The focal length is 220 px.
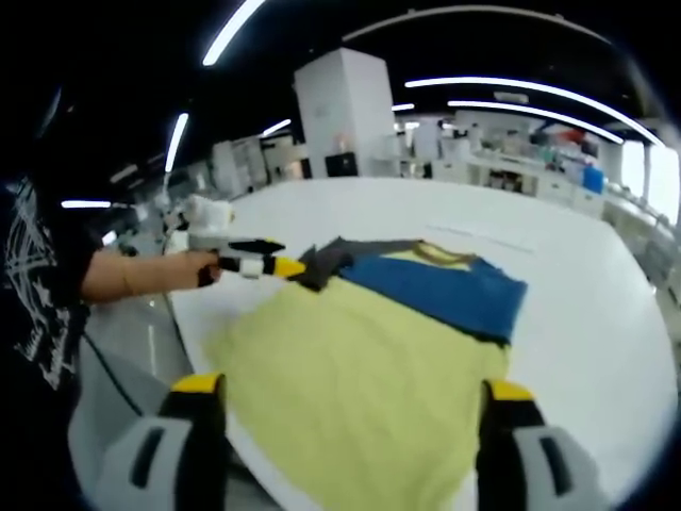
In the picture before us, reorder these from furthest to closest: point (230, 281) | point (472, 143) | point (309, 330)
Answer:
point (472, 143), point (230, 281), point (309, 330)

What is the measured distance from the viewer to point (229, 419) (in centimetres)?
18.8

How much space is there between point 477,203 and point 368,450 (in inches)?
30.61

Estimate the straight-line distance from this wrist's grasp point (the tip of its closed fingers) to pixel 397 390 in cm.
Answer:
10.2

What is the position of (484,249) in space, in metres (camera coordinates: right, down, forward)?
(0.284, -0.059, 0.407)

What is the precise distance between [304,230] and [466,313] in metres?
0.505

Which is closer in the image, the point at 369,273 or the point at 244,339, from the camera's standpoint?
the point at 244,339

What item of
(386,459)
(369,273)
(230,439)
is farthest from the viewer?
(369,273)

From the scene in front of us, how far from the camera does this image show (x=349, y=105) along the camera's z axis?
221.8cm

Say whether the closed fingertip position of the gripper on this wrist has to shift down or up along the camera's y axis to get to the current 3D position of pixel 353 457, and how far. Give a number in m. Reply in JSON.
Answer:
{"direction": "down", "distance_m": 0.102}

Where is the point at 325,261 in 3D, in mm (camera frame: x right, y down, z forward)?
(-44, -30, 410)

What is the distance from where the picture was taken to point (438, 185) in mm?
932

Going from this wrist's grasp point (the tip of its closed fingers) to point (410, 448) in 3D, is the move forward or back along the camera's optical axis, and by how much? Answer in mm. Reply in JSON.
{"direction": "forward", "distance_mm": 21}

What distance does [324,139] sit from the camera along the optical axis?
2.704 metres

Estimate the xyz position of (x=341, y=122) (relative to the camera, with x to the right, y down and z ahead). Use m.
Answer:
(-0.107, -2.021, 2.420)

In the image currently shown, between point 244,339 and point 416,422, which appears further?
point 244,339

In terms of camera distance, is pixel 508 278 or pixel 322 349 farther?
pixel 508 278

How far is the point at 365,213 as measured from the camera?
2.242 ft

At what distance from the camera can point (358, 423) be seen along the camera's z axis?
0.179m

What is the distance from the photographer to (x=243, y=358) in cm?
26.5

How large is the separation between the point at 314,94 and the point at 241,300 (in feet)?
10.779

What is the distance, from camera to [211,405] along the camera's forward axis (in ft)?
0.223

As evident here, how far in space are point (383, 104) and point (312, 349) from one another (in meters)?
3.537

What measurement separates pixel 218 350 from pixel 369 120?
3179 mm

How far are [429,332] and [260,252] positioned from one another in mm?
283

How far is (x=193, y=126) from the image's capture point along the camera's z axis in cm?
341.5

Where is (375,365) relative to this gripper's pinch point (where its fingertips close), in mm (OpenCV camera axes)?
(17, 42, 106)
